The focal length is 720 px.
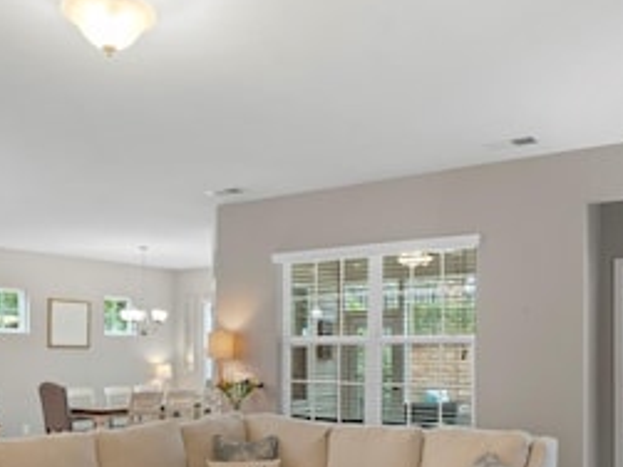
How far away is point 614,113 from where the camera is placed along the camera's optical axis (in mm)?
4029

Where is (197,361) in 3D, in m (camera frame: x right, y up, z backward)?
(-1.74, -1.97, -10.77)

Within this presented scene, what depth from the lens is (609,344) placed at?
5.05 m

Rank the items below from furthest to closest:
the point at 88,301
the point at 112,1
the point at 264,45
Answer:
the point at 88,301 > the point at 264,45 > the point at 112,1

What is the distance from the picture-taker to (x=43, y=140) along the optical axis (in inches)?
177

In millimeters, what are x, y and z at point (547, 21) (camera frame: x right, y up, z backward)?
(904, 793, -2946)

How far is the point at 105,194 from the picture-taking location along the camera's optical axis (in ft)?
19.7

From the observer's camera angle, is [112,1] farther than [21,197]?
No

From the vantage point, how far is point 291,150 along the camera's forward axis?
188 inches

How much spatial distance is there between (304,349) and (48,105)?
2944 mm

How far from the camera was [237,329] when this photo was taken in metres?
6.22

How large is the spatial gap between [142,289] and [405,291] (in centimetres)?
591

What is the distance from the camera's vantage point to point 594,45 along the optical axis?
3.18 meters

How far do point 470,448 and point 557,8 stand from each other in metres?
2.31

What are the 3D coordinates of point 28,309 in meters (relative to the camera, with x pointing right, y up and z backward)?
(-3.49, -0.96, -8.82)

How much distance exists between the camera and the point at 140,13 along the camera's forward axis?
8.46 ft

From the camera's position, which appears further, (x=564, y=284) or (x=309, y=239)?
(x=309, y=239)

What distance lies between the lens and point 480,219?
16.8 ft

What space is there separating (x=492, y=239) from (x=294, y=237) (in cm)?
171

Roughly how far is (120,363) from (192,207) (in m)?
4.27

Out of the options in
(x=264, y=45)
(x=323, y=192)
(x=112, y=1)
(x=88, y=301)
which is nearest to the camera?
(x=112, y=1)

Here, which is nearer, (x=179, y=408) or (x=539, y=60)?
(x=539, y=60)

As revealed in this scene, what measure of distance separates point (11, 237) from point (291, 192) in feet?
12.1
